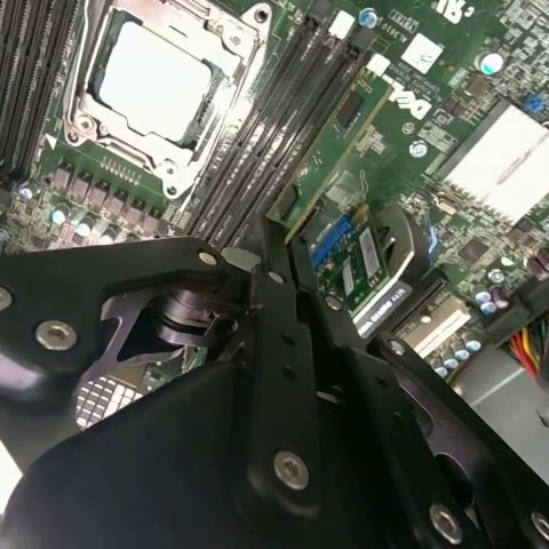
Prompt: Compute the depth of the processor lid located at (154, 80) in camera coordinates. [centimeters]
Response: 20.3cm.

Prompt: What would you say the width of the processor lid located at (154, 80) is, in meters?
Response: 0.045m.

